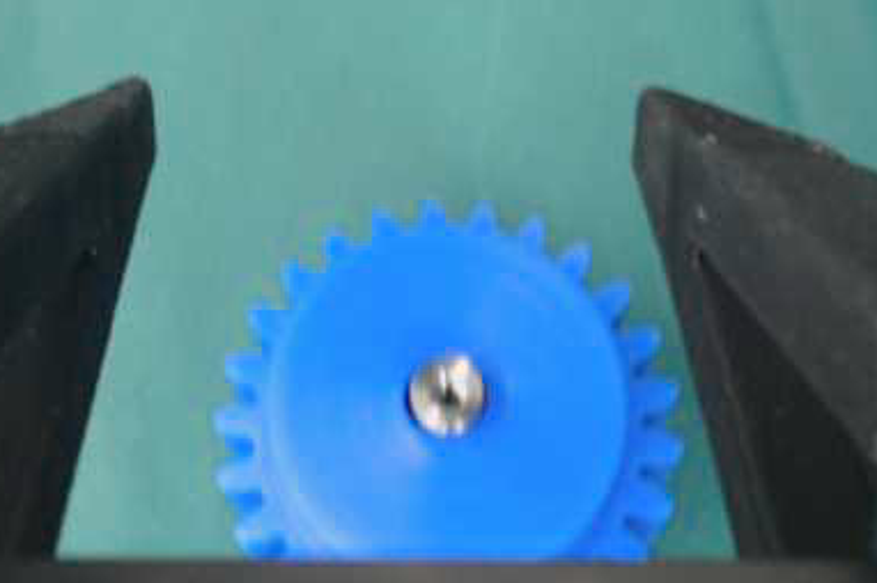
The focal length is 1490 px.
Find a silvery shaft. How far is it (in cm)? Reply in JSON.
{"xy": [448, 393], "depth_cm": 23.9}
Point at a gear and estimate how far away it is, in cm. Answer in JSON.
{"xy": [366, 423], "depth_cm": 24.0}
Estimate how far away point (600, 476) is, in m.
0.235
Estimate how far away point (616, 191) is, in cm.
30.4
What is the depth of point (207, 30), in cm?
32.5
